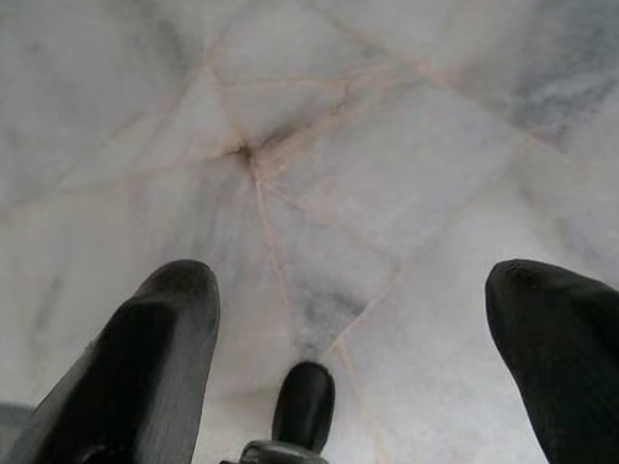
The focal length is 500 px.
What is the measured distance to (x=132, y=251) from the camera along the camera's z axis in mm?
683

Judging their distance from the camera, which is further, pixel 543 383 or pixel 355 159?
pixel 355 159

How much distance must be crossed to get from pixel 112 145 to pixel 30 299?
0.825ft

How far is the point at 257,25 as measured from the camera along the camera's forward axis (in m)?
0.708

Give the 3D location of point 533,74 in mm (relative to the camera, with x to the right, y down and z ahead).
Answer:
(289, -203, 661)

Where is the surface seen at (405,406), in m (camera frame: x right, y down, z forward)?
(0.120, 0.220, 0.624)

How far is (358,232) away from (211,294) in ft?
1.862

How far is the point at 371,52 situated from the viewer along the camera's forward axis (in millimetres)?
685

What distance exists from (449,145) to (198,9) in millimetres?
410

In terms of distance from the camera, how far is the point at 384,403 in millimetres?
627

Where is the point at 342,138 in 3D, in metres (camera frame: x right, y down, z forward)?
(0.044, -0.125, 0.675)

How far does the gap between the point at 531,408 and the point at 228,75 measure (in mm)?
682

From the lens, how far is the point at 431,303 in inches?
25.09

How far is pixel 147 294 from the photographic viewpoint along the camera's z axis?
7.8cm

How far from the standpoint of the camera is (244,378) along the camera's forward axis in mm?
646

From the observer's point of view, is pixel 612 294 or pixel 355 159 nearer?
pixel 612 294

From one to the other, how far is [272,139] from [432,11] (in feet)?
0.902

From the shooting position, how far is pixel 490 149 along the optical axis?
654 millimetres

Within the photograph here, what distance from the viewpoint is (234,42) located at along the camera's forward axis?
0.709 metres

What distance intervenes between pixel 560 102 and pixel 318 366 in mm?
459

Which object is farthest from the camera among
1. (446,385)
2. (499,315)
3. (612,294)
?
(446,385)

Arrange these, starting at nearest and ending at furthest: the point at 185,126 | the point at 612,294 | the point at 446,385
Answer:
1. the point at 612,294
2. the point at 446,385
3. the point at 185,126

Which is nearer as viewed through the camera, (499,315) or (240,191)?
(499,315)
